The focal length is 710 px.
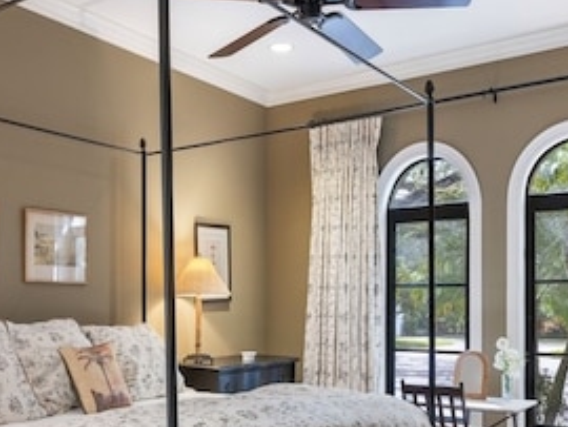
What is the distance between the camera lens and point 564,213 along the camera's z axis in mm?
4781

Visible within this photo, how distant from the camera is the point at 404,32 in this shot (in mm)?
4770

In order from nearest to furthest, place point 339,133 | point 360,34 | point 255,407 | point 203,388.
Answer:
point 255,407 < point 360,34 < point 203,388 < point 339,133

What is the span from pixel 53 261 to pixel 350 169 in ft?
7.81

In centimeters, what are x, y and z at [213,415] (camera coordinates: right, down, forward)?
(-26, 76, 255)

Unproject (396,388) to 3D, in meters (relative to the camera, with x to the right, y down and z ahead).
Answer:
(0.85, 1.34, 5.31)

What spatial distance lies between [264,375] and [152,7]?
2.44 m

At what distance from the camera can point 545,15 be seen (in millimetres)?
4582

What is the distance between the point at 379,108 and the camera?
5.50 meters

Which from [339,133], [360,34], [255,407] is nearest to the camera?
[255,407]

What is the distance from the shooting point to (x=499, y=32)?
482 centimetres

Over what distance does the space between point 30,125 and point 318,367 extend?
2.70 m

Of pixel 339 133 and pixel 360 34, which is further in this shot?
pixel 339 133

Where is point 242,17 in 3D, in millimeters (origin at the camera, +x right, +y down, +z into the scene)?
(-260, -1155, 4495)

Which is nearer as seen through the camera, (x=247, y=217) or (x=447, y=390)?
(x=447, y=390)

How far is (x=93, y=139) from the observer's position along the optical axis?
4.38 meters

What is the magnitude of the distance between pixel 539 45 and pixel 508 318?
1.77 metres

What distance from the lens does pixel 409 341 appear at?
5.31 m

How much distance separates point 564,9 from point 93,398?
3.50 metres

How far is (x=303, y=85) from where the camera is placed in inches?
228

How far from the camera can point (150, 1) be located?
425cm

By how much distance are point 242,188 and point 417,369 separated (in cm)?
195

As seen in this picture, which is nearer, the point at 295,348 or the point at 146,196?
the point at 146,196
